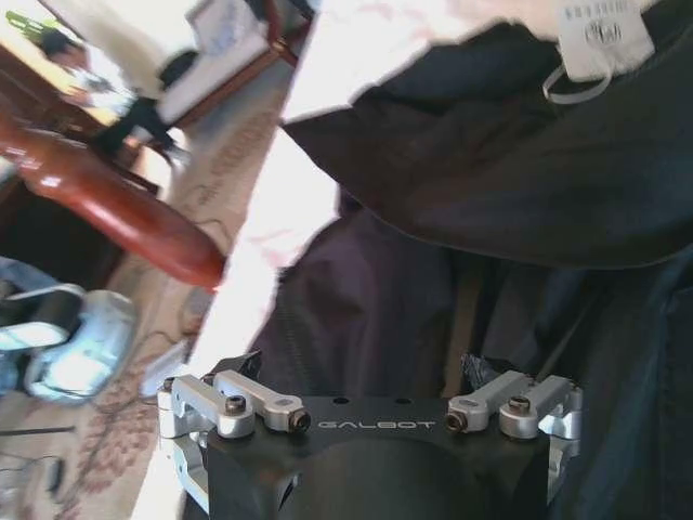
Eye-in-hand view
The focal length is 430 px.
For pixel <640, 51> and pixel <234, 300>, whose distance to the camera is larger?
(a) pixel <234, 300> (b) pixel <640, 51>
(a)
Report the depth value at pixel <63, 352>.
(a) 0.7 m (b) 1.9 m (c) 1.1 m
(b)
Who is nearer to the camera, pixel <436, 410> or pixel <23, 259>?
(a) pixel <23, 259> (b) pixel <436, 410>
(b)
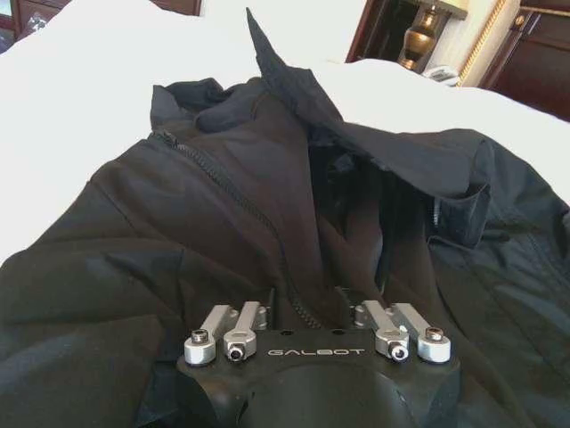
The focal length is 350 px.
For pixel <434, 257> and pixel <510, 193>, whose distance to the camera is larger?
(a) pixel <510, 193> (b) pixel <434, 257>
(a)
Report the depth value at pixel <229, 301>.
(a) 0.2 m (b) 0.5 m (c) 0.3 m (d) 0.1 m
(a)
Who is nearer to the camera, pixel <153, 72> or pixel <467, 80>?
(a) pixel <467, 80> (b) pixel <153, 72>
(b)
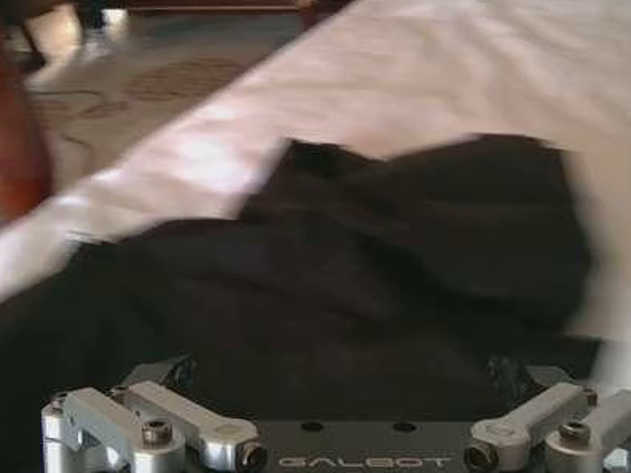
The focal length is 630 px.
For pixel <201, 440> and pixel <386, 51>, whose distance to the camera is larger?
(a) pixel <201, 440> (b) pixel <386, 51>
(b)
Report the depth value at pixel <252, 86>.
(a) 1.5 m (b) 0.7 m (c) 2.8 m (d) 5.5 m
(b)
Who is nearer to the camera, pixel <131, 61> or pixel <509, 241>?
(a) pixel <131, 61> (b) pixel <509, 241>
(b)
